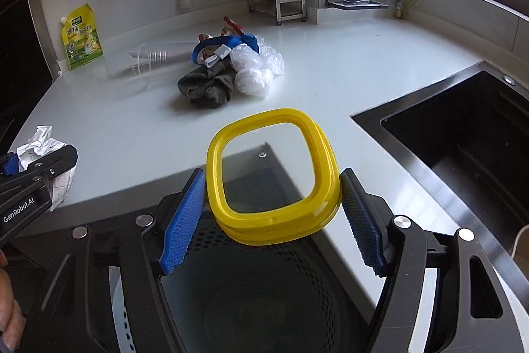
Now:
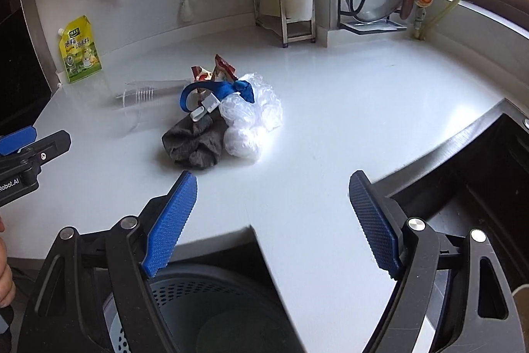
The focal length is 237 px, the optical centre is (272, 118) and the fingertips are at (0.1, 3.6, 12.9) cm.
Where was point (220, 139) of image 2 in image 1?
[232, 80]
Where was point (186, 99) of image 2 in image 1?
[197, 55]
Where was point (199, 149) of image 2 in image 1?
[214, 85]
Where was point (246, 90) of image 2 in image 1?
[252, 41]
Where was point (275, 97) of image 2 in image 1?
[276, 52]
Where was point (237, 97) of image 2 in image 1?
[246, 46]
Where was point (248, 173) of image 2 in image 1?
[258, 107]
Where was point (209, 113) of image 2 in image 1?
[222, 59]
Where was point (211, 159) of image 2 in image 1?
[225, 96]
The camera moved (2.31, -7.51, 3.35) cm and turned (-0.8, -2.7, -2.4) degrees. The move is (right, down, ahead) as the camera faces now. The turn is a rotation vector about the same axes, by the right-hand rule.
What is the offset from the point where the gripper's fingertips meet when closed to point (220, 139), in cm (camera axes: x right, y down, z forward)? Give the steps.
In image 1: (232, 80)
Lens distortion: small
Without the rotation = (232, 80) rotated by (0.8, 2.7, 2.4) degrees = (245, 75)
Parallax in y = 75 - 139 = -64 px
Pixels from centre = 75 - 118 = -43 px
Depth = (focal length · move down - pixels from centre · move ahead) / parallax = (237 · (-7.51) - (-43) · 3.35) / (-64) = (-1779.87 - (-144.05)) / (-64) = -1635.82 / (-64) = 25.6 cm
Right of the camera ≈ -5.8 cm
Down from the camera ≈ 2.3 cm
From the fingertips = (right, down, depth) - fingertips = (-5.8, 2.3, 25.6) - (0.1, 3.6, 12.9) = (-5.9, -1.3, 12.7) cm
Between the fingers? no
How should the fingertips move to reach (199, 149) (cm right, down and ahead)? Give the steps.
In image 1: (214, 85)
Lens distortion: small
Without the rotation = (214, 85) rotated by (0.8, 2.7, 2.4) degrees = (227, 80)
Parallax in y = 80 - 149 = -69 px
Pixels from centre = 80 - 118 = -38 px
Depth = (focal length · move down - pixels from centre · move ahead) / parallax = (237 · (-7.51) - (-38) · 3.35) / (-69) = (-1779.87 - (-127.3)) / (-69) = -1652.57 / (-69) = 24.0 cm
Right of the camera ≈ -7.8 cm
Down from the camera ≈ 3.3 cm
From the fingertips = (right, down, depth) - fingertips = (-7.8, 3.3, 24.0) - (0.1, 3.6, 12.9) = (-7.9, -0.3, 11.1) cm
Between the fingers? no
